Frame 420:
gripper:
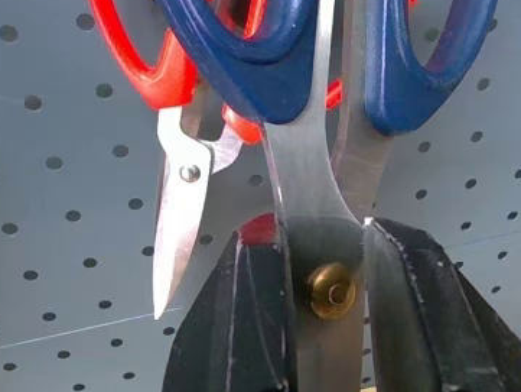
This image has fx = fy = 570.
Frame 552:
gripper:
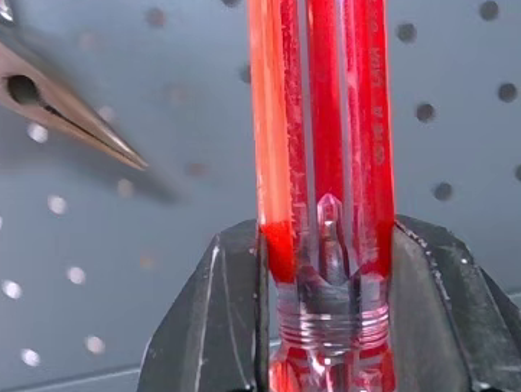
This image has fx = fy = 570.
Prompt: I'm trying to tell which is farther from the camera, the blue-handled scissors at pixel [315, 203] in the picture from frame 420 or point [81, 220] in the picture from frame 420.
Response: point [81, 220] in the picture from frame 420

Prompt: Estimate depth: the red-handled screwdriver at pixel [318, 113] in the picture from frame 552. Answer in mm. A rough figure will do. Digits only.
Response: 97

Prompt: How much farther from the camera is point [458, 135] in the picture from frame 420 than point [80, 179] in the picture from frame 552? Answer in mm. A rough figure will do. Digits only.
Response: 41

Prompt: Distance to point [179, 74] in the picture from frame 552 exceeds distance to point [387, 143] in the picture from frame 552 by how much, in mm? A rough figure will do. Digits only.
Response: 105

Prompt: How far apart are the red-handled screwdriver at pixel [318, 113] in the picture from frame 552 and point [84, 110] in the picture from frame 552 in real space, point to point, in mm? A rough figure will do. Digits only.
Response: 120

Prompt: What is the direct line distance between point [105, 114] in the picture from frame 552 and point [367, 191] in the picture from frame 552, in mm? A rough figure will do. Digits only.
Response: 138

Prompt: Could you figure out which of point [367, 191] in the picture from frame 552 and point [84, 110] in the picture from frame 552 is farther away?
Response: point [84, 110] in the picture from frame 552

